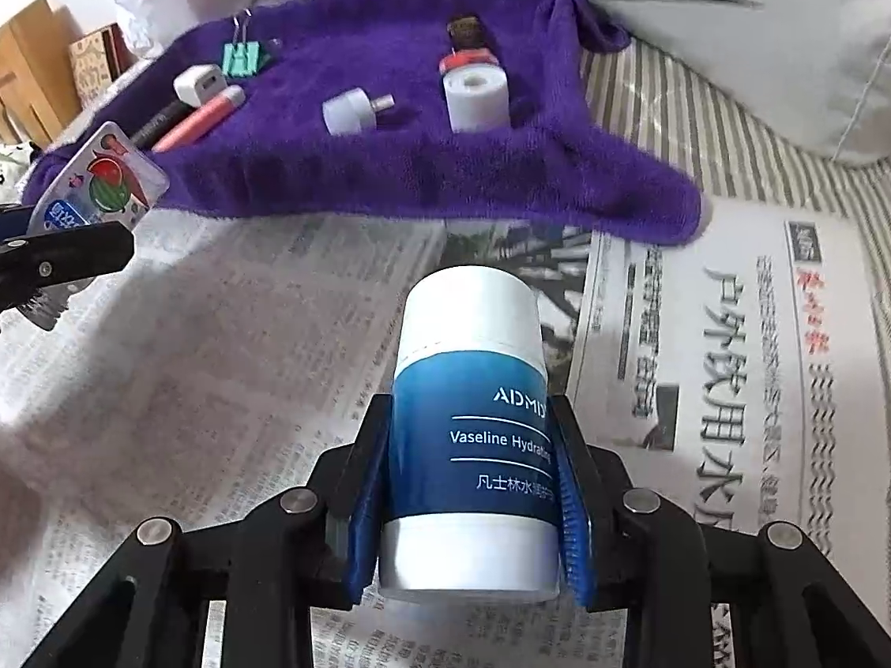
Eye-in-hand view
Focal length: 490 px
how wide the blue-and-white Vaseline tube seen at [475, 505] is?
1.3 inches
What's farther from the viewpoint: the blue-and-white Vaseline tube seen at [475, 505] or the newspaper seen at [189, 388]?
The newspaper
